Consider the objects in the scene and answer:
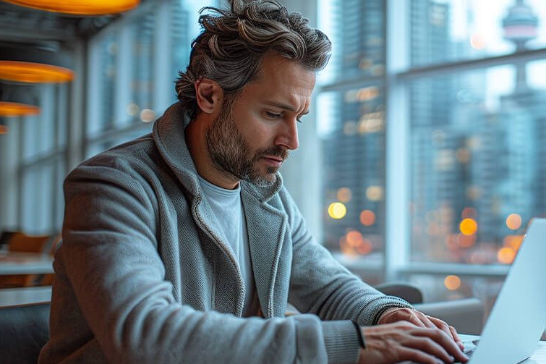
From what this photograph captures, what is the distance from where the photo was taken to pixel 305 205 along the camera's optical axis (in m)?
5.18

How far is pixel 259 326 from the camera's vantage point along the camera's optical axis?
113 cm

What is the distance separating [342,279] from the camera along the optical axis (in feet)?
5.82

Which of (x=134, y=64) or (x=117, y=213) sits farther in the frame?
(x=134, y=64)

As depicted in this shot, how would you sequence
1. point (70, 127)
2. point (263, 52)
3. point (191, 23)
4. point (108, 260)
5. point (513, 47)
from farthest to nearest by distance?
point (70, 127), point (191, 23), point (513, 47), point (263, 52), point (108, 260)

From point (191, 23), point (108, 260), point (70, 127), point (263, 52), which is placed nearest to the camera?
point (108, 260)

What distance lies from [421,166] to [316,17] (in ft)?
4.79

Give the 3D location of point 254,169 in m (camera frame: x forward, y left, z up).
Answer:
(1.64, 0.04, 0.03)

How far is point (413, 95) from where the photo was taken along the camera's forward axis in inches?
225

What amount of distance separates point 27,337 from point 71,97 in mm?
10035

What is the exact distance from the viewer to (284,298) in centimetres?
171

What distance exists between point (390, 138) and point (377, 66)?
25.6 inches

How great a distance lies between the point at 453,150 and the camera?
5.52 metres

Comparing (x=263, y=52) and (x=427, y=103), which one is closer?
(x=263, y=52)

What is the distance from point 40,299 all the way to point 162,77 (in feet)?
21.2

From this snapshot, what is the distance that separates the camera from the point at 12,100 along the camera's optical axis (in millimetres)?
8818

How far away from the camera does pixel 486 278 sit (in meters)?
5.02

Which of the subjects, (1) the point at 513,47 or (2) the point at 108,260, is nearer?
(2) the point at 108,260

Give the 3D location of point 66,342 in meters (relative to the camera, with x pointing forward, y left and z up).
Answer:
(1.37, 0.39, -0.31)

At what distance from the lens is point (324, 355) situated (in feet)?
3.73

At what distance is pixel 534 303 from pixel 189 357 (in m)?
0.61

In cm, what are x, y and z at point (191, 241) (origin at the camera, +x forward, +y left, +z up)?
(151, 17, -12)

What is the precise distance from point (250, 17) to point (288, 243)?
55 cm
